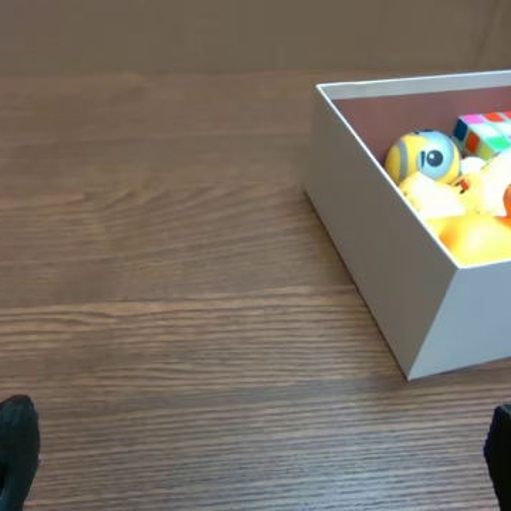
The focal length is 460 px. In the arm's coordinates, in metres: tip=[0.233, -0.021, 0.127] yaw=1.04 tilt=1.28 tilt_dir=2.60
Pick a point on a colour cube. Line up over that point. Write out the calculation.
Colour cube: at (486, 132)
Going straight down, the gripper lands: below the image
Offset right in the image ≈ 0.174 m
Offset up in the image ≈ 0.283 m
Image right, in the arm's axes = (cos(yaw), sin(yaw)) = (cos(1.04), sin(1.04)) = (0.506, 0.862)
Image up, in the arm's axes = (-sin(yaw), cos(yaw)) = (-0.862, 0.506)
Move = offset right × image right + offset up × image up = 0.174 × (0.506, 0.862) + 0.283 × (-0.862, 0.506) = (-0.156, 0.293) m
New position = tip + move = (0.233, -0.021) + (-0.156, 0.293) = (0.077, 0.272) m
Length of the move = √((-0.156)² + 0.293²) = 0.332 m
Lined up to begin with (within 0.02 m)? 0.332 ≥ 0.02, so no
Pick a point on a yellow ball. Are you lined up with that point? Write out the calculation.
Yellow ball: at (423, 154)
Going straight down, the gripper lands: below the image
Offset right in the image ≈ 0.121 m
Offset up in the image ≈ 0.259 m
Image right, in the arm's axes = (cos(yaw), sin(yaw)) = (cos(1.04), sin(1.04)) = (0.506, 0.862)
Image up, in the arm's axes = (-sin(yaw), cos(yaw)) = (-0.862, 0.506)
Move = offset right × image right + offset up × image up = 0.121 × (0.506, 0.862) + 0.259 × (-0.862, 0.506) = (-0.162, 0.235) m
New position = tip + move = (0.233, -0.021) + (-0.162, 0.235) = (0.071, 0.214) m
Length of the move = √((-0.162)² + 0.235²) = 0.285 m
Lined up (within 0.02 m)? 0.285 ≥ 0.02, so no
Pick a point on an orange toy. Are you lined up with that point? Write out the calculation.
Orange toy: at (486, 239)
Going straight down, the gripper lands: below the image
Offset right in the image ≈ 0.127 m
Offset up in the image ≈ 0.151 m
Image right, in the arm's axes = (cos(yaw), sin(yaw)) = (cos(1.04), sin(1.04)) = (0.506, 0.862)
Image up, in the arm's axes = (-sin(yaw), cos(yaw)) = (-0.862, 0.506)
Move = offset right × image right + offset up × image up = 0.127 × (0.506, 0.862) + 0.151 × (-0.862, 0.506) = (-0.066, 0.186) m
New position = tip + move = (0.233, -0.021) + (-0.066, 0.186) = (0.167, 0.165) m
Length of the move = √((-0.066)² + 0.186²) = 0.197 m
Lined up (within 0.02 m)? 0.197 ≥ 0.02, so no
